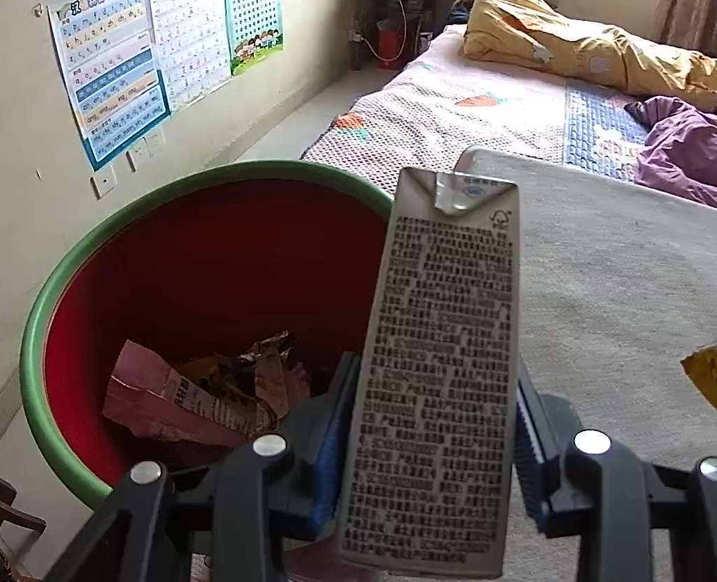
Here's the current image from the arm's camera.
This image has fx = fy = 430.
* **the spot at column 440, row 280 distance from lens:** 0.106 metres
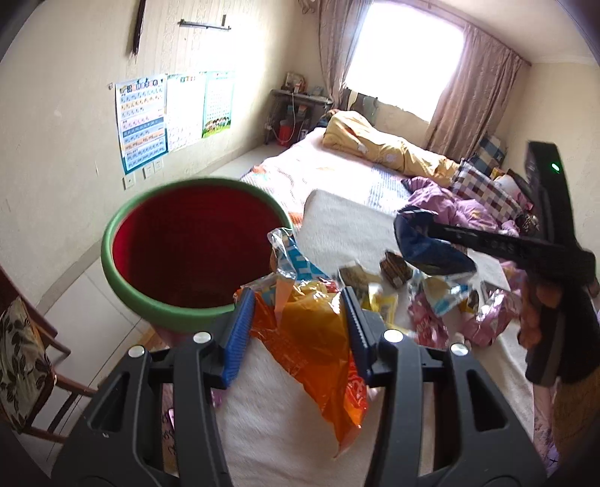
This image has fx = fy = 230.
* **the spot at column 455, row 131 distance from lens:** 2.094 metres
